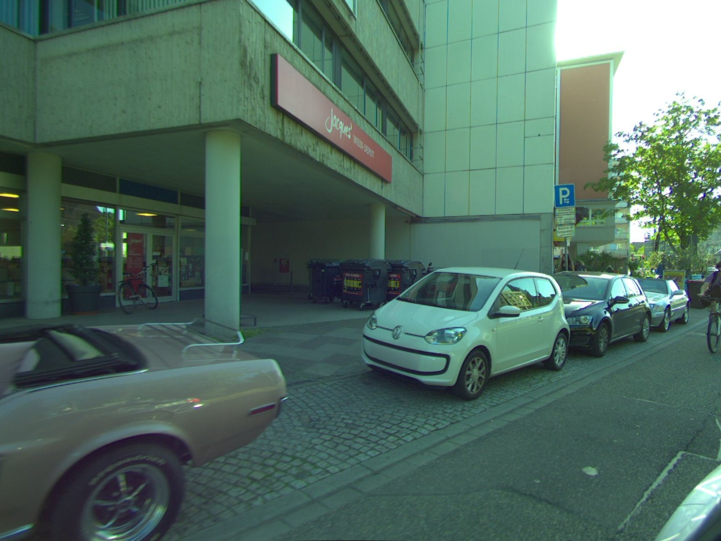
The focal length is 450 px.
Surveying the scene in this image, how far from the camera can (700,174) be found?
107 feet

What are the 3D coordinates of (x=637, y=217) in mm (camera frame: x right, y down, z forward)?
(22233, -4057, 36336)

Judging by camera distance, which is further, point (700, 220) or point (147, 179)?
point (700, 220)

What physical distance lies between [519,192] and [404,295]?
15058 mm

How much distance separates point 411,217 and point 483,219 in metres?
3.45

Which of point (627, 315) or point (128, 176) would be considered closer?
point (627, 315)

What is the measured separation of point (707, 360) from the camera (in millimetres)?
7608

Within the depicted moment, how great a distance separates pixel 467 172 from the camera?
20.5 m

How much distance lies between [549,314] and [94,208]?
15629mm

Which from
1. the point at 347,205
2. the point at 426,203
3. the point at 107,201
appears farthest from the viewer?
the point at 426,203

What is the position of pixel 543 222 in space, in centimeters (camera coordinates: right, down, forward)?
(773, -196, 1907)

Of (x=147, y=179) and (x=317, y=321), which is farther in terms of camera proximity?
(x=147, y=179)

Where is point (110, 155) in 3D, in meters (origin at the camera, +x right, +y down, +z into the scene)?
(-5.54, -2.45, 9.76)

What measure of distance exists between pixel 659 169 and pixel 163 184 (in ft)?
117

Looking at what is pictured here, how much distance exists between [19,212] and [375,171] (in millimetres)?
9238

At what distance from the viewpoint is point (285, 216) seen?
891 inches

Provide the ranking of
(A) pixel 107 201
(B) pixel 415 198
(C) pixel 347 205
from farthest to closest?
(B) pixel 415 198 > (C) pixel 347 205 > (A) pixel 107 201

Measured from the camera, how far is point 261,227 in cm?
2512

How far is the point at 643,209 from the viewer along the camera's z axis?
34.6 metres

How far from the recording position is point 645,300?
9669mm

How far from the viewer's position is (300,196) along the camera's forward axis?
51.3 feet

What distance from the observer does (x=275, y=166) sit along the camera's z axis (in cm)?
1076

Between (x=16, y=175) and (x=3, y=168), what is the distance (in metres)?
0.25
